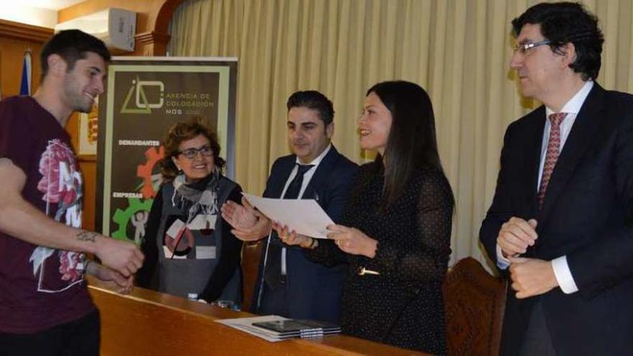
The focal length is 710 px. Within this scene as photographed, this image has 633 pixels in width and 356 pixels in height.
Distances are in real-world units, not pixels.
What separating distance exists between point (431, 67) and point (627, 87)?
3.48 ft

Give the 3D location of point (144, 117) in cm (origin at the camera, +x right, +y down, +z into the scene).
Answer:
(-114, -40, 475)

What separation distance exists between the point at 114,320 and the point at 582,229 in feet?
5.52

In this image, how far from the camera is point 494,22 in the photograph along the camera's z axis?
3508mm

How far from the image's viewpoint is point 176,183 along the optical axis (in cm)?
320

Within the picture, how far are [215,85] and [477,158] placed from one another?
1.85 m

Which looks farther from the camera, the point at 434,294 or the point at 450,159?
the point at 450,159

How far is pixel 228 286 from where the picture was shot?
3.10 meters

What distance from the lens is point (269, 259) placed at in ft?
9.25

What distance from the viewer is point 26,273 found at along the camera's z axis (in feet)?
6.24

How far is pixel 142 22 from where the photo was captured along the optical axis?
5.52m

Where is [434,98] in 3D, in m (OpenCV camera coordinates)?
(0.61, -0.42, 3.73)

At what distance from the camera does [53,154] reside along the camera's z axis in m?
1.94

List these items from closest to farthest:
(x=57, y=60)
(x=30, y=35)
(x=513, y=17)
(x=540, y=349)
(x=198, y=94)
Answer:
(x=540, y=349) < (x=57, y=60) < (x=513, y=17) < (x=198, y=94) < (x=30, y=35)

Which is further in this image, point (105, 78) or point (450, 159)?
point (450, 159)

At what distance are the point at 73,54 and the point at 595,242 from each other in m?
1.53

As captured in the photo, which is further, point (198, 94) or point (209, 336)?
point (198, 94)

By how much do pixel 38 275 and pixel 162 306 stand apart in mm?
550

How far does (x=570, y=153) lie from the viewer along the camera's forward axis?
5.81 ft

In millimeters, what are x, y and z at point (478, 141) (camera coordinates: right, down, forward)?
(810, -183, 3568)

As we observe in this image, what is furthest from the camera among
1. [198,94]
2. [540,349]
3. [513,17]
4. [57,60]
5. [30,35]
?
[30,35]

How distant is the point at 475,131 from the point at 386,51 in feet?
2.40

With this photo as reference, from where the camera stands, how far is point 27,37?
6.40m
